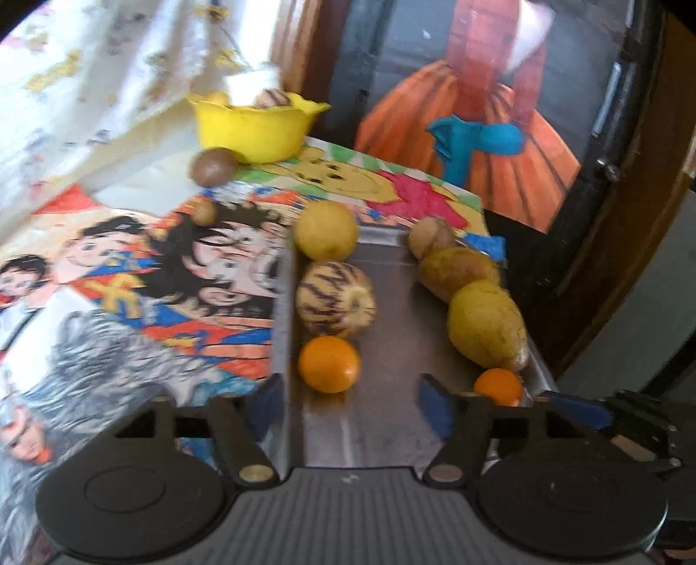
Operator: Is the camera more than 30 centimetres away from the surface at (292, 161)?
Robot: Yes.
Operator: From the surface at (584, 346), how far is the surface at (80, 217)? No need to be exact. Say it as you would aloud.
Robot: One hundred three centimetres.
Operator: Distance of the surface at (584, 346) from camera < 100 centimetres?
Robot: Yes.
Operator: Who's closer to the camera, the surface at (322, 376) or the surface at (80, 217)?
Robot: The surface at (322, 376).
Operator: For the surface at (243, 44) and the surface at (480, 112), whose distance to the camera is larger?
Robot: The surface at (480, 112).
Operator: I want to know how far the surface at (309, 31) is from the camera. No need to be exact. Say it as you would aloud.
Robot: Forty-three centimetres.
